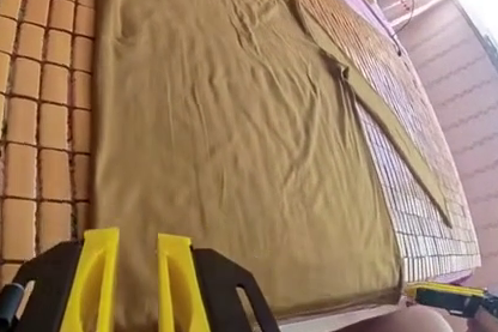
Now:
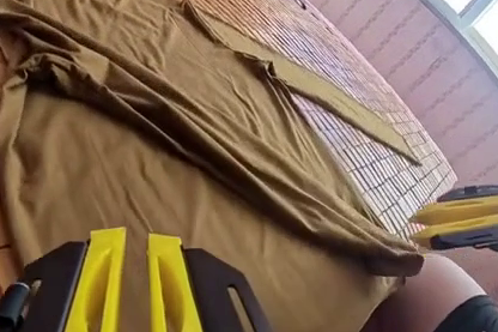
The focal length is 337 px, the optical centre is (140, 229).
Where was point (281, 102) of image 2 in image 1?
[344, 101]
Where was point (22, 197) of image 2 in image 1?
[115, 51]
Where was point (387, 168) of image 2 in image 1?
[418, 207]
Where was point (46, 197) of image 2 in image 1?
[132, 60]
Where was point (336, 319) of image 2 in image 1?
[327, 276]
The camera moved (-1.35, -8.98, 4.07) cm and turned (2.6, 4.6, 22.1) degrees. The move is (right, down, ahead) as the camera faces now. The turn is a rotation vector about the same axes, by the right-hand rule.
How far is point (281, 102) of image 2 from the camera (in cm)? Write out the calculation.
In image 1: (344, 101)
Lens distortion: too large to triangulate
Depth ≈ 40.8 cm
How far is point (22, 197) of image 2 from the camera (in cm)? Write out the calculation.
In image 1: (115, 51)
Lens distortion: too large to triangulate
Depth ≈ 21.5 cm
